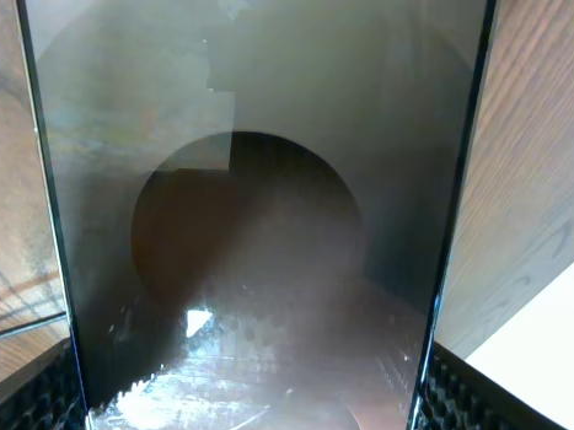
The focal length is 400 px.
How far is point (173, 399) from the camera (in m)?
0.089
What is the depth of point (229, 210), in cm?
7.6
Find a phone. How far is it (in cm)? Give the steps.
Location: (255, 122)
Opposite edges: (53, 221), (452, 221)
Size in the image = 452 - 53 = 399 px
Real size ≈ 7.6 cm
Depth = focal length * real size / size in the image = 400 * 7.6 / 399 = 7.6 cm
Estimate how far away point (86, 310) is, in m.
0.082
